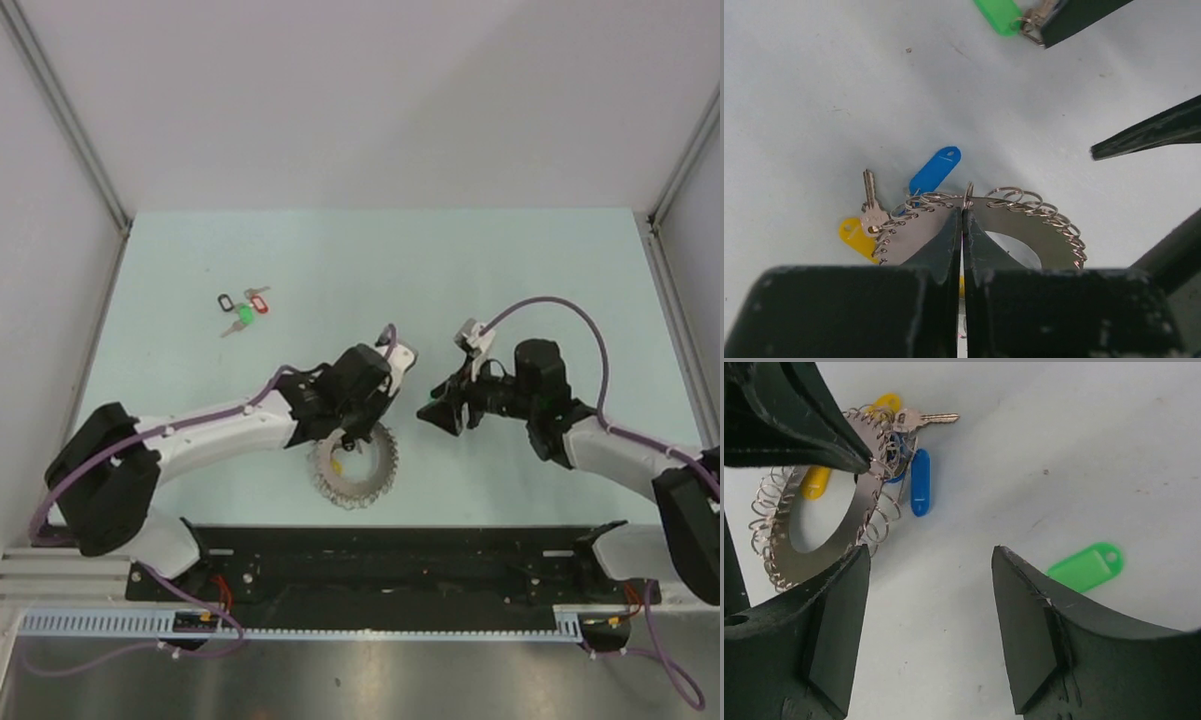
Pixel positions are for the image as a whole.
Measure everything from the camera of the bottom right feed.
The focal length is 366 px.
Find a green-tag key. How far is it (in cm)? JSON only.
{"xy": [1086, 567], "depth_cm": 21.8}
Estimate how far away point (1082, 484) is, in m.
0.238
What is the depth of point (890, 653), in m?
0.242
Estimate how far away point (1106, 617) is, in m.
0.076
